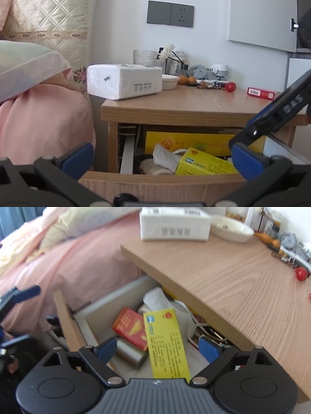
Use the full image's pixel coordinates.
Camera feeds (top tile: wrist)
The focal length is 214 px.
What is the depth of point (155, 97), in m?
0.41
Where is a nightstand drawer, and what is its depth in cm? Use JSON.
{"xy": [161, 183], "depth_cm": 17.6}
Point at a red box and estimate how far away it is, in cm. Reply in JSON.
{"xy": [261, 92], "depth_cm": 51.5}
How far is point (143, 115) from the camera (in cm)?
32.3
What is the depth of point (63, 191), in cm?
6.5
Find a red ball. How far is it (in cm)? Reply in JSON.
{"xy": [231, 86], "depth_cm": 57.7}
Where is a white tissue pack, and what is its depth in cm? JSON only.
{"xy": [125, 80], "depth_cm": 35.7}
